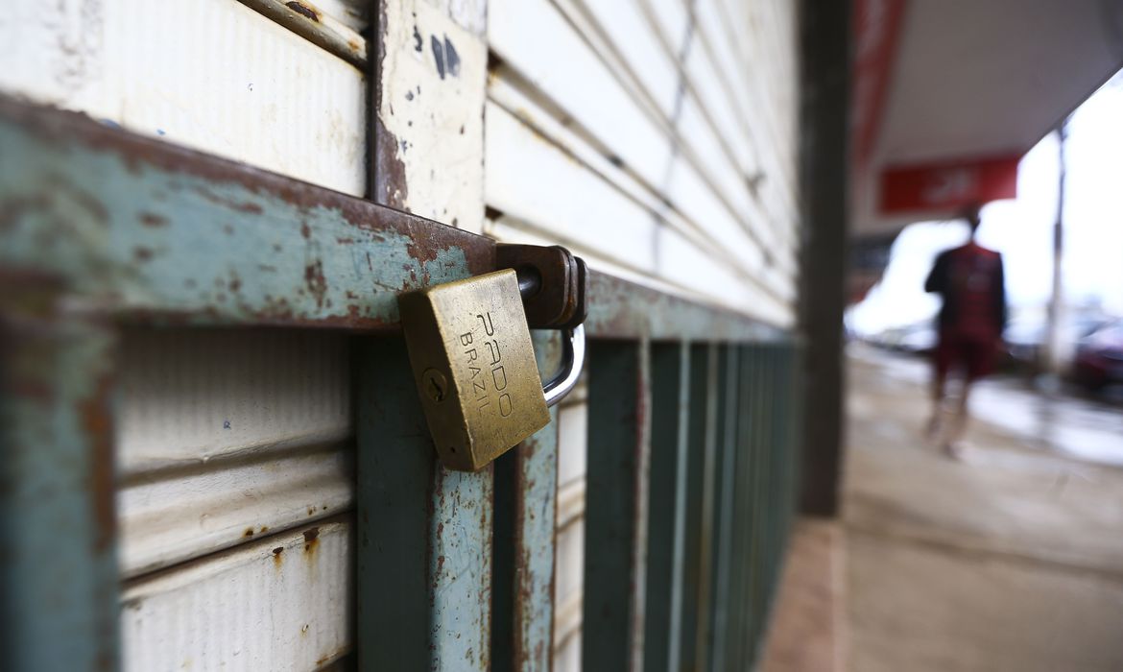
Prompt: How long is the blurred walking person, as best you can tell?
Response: ~1.70 m

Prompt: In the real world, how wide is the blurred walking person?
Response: ~0.43 m

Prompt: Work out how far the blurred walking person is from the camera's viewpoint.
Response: ~4.35 m

